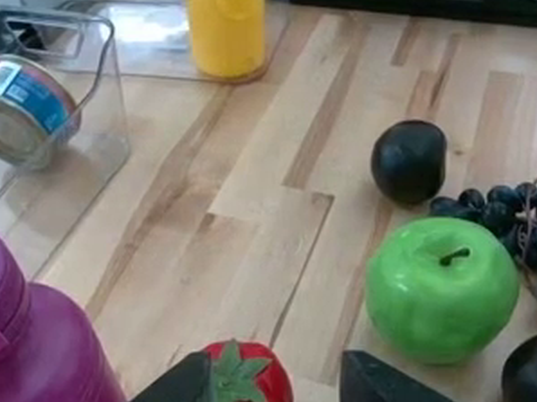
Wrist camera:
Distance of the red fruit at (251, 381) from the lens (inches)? Looks like 11.1 inches.
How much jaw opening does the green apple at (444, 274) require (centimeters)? The green apple at (444, 274): about 7.6 centimeters.
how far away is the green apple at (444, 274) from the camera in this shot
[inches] It's about 11.8 inches away.
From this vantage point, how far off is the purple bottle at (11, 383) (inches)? The purple bottle at (11, 383) sits about 7.8 inches away.
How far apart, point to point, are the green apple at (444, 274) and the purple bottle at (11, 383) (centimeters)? Just about 21.4 centimeters.
